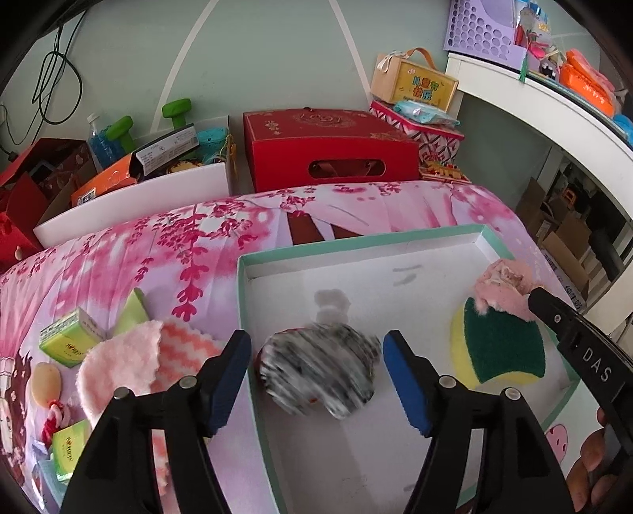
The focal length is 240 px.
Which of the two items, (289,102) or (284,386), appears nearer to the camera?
(284,386)

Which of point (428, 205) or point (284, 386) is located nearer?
point (284, 386)

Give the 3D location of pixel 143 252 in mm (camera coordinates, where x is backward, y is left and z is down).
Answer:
(-229, 199, -23)

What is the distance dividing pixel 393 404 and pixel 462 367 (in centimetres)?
6.3

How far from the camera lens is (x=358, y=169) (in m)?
0.413

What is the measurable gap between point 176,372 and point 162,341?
1.02 inches

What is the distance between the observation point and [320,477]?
0.117m

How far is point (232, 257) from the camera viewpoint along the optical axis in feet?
0.764

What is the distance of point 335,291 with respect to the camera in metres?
0.215

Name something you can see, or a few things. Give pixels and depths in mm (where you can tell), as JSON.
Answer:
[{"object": "floral pink bedsheet", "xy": [158, 245], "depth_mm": 236}, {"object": "fluffy pink plush cloth", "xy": [503, 285]}, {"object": "pale pink fleece cloth", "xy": [119, 356], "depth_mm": 124}, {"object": "green-and-yellow scouring sponge", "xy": [501, 350], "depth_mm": 145}]

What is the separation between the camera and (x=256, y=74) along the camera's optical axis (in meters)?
0.423

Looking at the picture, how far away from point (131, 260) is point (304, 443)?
254 mm

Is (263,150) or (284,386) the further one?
(263,150)

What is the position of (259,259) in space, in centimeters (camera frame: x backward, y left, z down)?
(-20.6, 4.8, -1.1)

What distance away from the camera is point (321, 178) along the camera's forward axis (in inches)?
15.68

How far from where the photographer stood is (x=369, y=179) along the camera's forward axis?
426 mm

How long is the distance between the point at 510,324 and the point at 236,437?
236 mm

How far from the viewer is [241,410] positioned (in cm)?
14.5
